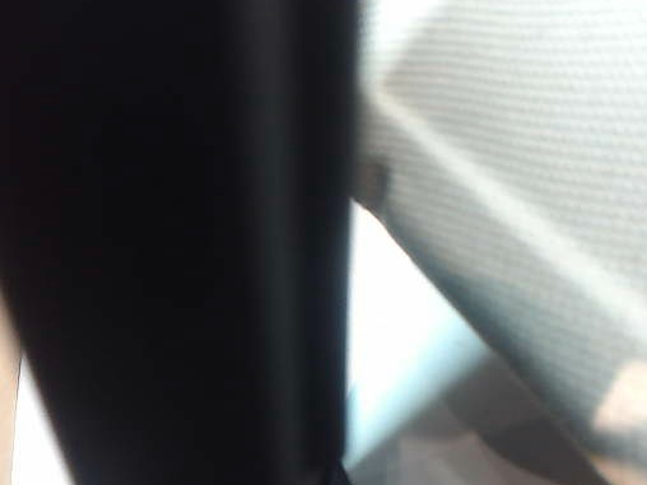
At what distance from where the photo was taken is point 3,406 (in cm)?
35.4

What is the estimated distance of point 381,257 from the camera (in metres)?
0.151

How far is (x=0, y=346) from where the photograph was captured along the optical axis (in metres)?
0.379

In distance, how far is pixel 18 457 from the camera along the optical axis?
0.324 meters

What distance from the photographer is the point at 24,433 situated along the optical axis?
321 millimetres

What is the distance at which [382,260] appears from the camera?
151 millimetres
